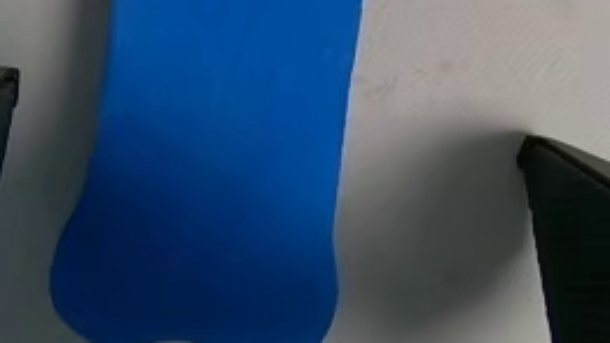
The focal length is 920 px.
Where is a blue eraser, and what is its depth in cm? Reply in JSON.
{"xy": [195, 241], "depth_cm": 14.3}
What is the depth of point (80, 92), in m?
0.153
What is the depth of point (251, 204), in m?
0.144
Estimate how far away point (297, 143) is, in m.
0.144
